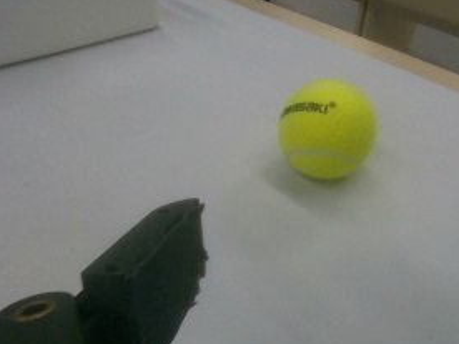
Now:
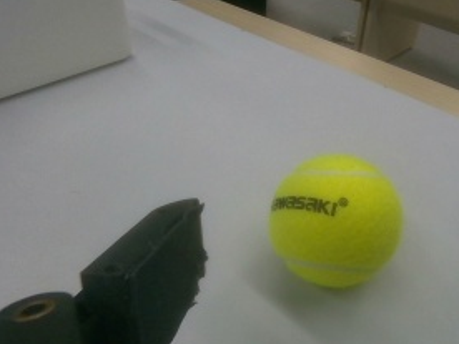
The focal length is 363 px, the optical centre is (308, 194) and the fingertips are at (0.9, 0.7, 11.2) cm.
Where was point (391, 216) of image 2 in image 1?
[367, 119]
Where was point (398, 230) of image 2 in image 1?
[372, 130]
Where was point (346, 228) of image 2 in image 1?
[334, 122]
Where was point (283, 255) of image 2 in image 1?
[288, 149]
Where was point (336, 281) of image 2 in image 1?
[326, 169]
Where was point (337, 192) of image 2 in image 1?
[329, 98]
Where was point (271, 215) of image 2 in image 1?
[281, 121]
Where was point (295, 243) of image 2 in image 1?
[297, 135]
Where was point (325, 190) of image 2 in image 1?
[320, 97]
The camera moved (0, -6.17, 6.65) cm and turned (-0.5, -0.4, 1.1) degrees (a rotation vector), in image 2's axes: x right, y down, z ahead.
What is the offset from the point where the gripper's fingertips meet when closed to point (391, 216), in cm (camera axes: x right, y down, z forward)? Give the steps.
Same point in image 1: (367, 119)
Lens distortion: small
Corrected for the turn = (367, 119) rotated by (0.5, 0.4, -1.1) degrees = (368, 114)
Parallax in y = 114 - 216 = -102 px
Pixels from centre = 114 - 194 = -80 px
Depth = (focal length * move down - pixels from centre * move ahead) / parallax = (363 * (-6.17) - (-80) * 6.65) / (-102) = (-2239.71 - (-532)) / (-102) = -1707.71 / (-102) = 16.7 cm
Right of the camera = (x - centre x) * depth / focal length = (391 - 308) * 16.7 / 363 = 3.8 cm
Down from the camera = (y - centre y) * depth / focal length = (216 - 194) * 16.7 / 363 = 1.0 cm
Offset = (right, down, depth) - fingertips = (3.8, 1.0, 16.7) - (0.9, 0.7, 11.2) = (2.9, 0.3, 5.5) cm
Would closing now pinch that exact spot? no
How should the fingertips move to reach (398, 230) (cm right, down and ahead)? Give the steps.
Same point in image 1: (372, 130)
Lens distortion: small
Corrected for the turn = (372, 130) rotated by (0.5, 0.4, -1.1) degrees = (373, 125)
Parallax in y = 125 - 230 = -105 px
Pixels from centre = 125 - 194 = -69 px
Depth = (focal length * move down - pixels from centre * move ahead) / parallax = (363 * (-6.17) - (-69) * 6.65) / (-105) = (-2239.71 - (-458.85)) / (-105) = -1780.86 / (-105) = 17.0 cm
Right of the camera = (x - centre x) * depth / focal length = (398 - 308) * 17.0 / 363 = 4.2 cm
Down from the camera = (y - centre y) * depth / focal length = (230 - 194) * 17.0 / 363 = 1.7 cm
Offset = (right, down, depth) - fingertips = (4.2, 1.7, 17.0) - (0.9, 0.7, 11.2) = (3.3, 1.0, 5.8) cm
Would closing now pinch that exact spot? no
